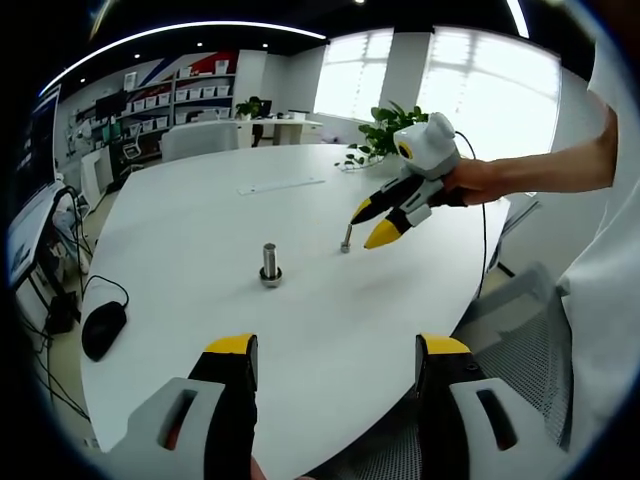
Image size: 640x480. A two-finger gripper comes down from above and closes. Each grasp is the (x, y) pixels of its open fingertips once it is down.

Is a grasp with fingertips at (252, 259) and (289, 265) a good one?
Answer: Yes

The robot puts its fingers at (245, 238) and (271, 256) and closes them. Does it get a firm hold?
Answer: No

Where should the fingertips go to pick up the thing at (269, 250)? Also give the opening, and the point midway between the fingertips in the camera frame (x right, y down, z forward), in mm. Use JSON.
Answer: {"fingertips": [[258, 253], [283, 275]], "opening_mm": 60, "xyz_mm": [-92, 28, 301]}

